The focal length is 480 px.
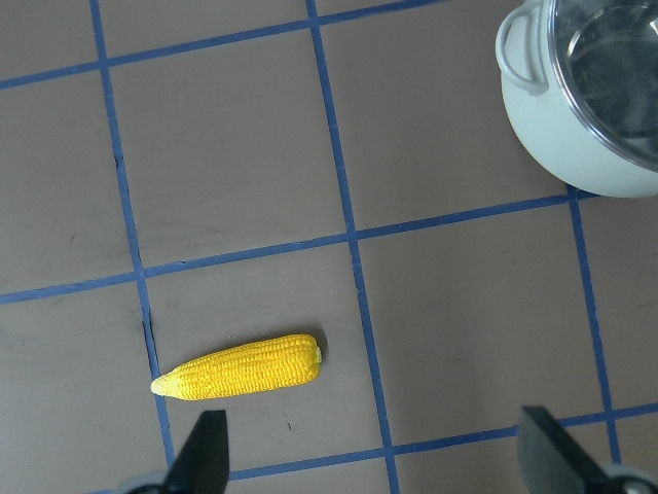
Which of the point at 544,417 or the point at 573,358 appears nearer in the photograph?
the point at 544,417

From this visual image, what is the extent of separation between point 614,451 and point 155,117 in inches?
24.32

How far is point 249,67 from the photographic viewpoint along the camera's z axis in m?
0.523

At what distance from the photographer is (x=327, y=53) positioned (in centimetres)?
51.9

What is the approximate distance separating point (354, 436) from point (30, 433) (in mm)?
367

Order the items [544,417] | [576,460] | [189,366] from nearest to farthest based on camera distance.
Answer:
1. [576,460]
2. [544,417]
3. [189,366]

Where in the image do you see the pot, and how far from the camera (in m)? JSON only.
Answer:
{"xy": [570, 140], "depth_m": 0.402}

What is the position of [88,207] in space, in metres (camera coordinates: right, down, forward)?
(-0.274, -0.043, 0.532)

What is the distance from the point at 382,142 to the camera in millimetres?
517

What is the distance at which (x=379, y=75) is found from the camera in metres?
0.517

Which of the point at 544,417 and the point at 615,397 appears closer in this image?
the point at 544,417

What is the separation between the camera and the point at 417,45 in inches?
20.28

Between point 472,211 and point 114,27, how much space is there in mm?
445

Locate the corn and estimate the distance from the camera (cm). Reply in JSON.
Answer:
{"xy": [241, 367], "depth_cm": 48.0}

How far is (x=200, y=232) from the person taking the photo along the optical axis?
0.526 metres

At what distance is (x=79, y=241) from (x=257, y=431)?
29.1 cm

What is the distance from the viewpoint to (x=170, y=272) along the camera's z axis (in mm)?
528

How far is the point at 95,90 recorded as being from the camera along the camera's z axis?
0.530 meters

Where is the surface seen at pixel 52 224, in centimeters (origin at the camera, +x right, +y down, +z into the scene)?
(-31.5, -2.4, 53.3)
